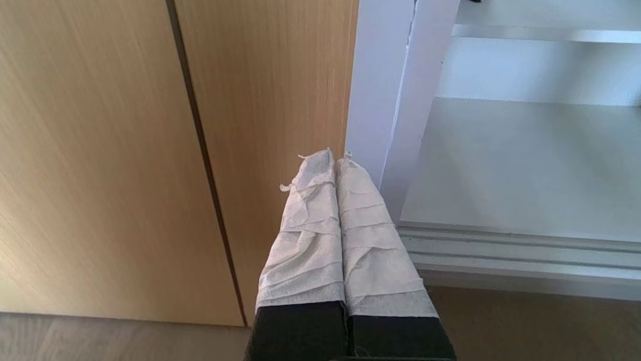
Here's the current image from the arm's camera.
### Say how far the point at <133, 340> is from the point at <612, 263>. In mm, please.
I get 966 mm.

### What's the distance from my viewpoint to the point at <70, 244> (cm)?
58.7 cm.

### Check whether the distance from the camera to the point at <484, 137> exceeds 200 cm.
No.

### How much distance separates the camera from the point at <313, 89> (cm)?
Around 38.6 cm.

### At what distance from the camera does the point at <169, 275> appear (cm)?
Around 64.1 cm.

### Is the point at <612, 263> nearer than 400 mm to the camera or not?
No.

